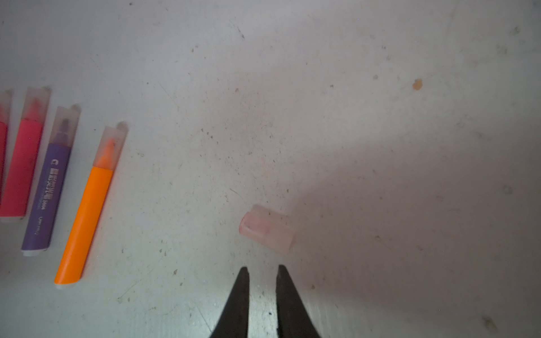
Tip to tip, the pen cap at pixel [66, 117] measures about 36 millimetres.
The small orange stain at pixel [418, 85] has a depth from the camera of 136 millimetres.
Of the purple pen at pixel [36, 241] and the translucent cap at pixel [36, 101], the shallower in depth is the purple pen.
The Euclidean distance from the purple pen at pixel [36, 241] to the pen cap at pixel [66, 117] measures 116 millimetres.
